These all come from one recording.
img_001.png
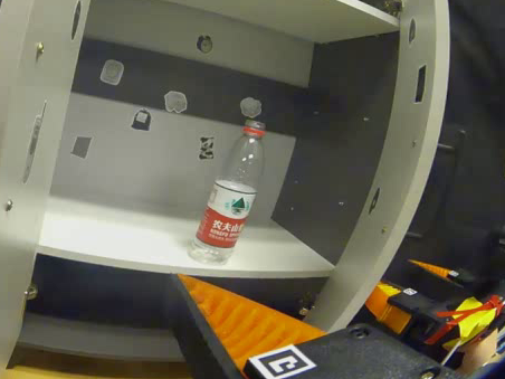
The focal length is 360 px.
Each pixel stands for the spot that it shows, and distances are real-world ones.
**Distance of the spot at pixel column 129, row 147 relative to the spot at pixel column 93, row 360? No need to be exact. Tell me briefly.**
It's about 0.47 meters.

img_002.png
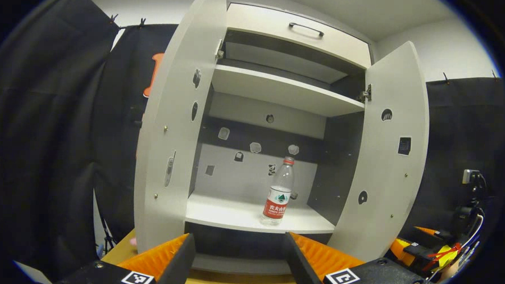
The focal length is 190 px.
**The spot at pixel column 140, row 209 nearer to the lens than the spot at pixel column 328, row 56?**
yes

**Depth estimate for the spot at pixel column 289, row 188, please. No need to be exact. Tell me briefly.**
Around 0.46 meters.

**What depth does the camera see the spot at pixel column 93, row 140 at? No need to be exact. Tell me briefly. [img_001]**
Roughly 0.61 meters.

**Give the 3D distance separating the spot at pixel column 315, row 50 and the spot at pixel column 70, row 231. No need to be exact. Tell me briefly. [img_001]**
Around 0.65 meters.

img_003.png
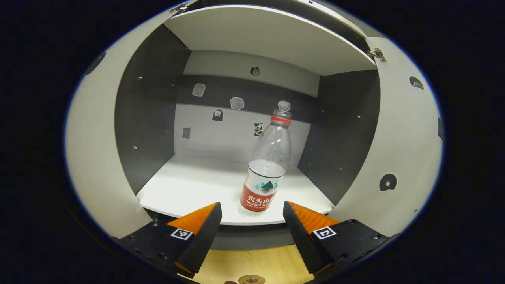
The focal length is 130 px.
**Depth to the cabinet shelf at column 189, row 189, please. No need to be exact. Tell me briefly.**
Roughly 0.25 meters from the viewpoint.

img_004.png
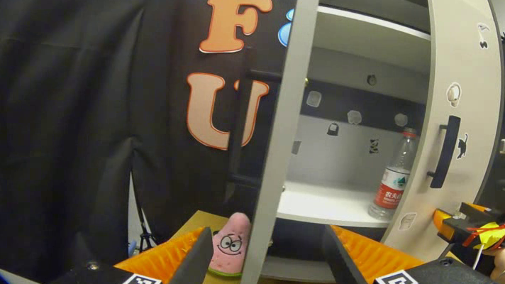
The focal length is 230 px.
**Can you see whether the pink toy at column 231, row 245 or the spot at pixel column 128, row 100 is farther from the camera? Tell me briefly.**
The spot at pixel column 128, row 100 is farther.

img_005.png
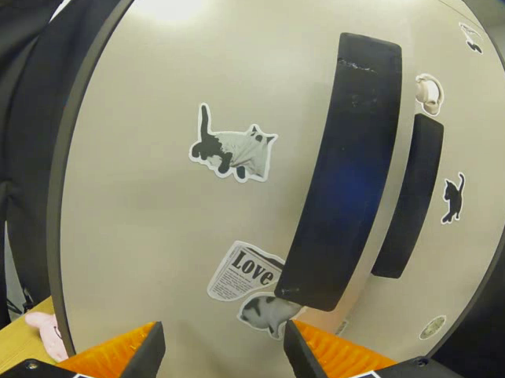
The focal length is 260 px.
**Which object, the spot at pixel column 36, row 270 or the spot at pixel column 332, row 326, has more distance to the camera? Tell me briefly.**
The spot at pixel column 36, row 270 is deeper.

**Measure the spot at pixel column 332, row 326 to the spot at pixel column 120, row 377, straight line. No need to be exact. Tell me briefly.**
approx 0.12 meters

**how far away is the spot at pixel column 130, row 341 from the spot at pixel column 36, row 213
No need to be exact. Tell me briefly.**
About 0.78 meters, straight-line.

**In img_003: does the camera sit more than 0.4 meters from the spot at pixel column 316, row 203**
no

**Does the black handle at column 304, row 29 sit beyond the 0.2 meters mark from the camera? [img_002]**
yes

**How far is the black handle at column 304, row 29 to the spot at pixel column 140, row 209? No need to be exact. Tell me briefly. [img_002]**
Somewhere around 0.63 meters.

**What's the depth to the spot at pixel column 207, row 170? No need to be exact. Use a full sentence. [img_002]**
The camera is 0.69 meters from the spot at pixel column 207, row 170.

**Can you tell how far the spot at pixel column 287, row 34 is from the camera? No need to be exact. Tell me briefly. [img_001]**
That's 0.73 meters.

